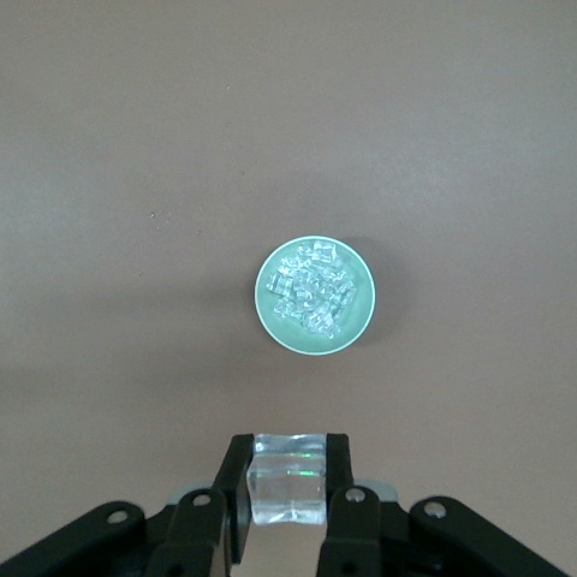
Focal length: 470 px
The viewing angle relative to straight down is 12 deg.
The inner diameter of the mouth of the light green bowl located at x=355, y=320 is 126 mm.
